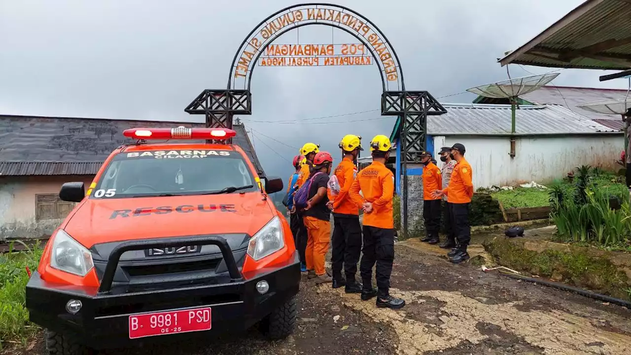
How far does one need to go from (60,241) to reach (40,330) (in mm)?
1731

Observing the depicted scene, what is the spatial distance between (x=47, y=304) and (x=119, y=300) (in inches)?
20.0

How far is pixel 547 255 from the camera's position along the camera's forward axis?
207 inches

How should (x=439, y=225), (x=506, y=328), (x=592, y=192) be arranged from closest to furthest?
(x=506, y=328)
(x=592, y=192)
(x=439, y=225)

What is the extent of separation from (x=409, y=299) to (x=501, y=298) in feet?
3.52

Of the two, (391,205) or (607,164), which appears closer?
(391,205)

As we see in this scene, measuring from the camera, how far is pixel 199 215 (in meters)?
3.12

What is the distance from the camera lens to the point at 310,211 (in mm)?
5348

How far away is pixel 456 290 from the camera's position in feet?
16.0

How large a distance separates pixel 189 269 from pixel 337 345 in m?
1.53

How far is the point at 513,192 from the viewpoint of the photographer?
12.4 m

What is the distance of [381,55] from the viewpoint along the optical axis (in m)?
9.87

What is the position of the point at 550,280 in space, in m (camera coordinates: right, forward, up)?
(3.10, 5.09, -1.36)

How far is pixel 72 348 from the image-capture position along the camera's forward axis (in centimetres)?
288

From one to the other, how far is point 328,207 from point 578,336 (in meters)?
2.92

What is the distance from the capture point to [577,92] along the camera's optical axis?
74.9ft

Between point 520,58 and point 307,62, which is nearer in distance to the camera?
point 520,58

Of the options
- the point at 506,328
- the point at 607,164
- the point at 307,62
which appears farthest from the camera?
the point at 607,164

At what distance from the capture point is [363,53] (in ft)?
33.0

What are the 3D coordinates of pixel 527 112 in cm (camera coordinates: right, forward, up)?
(903, 1652, 279)

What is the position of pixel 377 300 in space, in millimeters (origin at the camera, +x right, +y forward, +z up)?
(687, 4301, -1366)

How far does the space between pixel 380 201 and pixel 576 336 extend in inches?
83.2

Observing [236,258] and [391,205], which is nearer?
[236,258]
